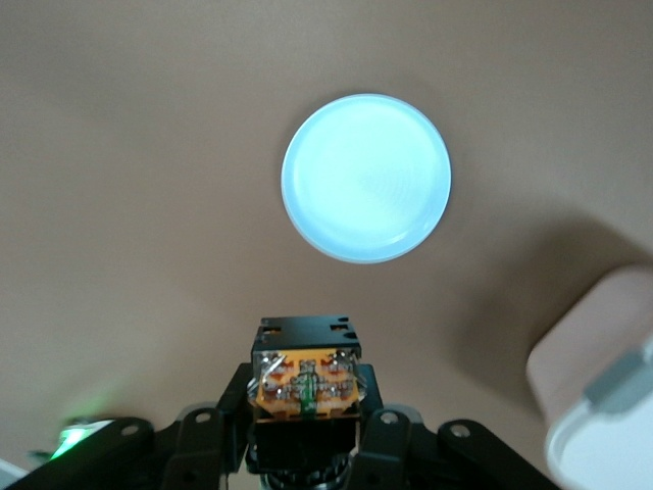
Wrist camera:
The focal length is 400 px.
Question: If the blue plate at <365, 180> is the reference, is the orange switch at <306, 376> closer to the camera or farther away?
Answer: closer

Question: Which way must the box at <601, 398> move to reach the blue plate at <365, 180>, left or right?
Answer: left

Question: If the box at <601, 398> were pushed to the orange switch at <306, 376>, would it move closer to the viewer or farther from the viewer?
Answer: closer

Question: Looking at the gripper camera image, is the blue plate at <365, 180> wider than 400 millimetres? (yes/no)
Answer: no

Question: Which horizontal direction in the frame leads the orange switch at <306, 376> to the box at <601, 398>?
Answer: right

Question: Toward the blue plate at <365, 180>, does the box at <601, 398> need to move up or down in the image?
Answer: up

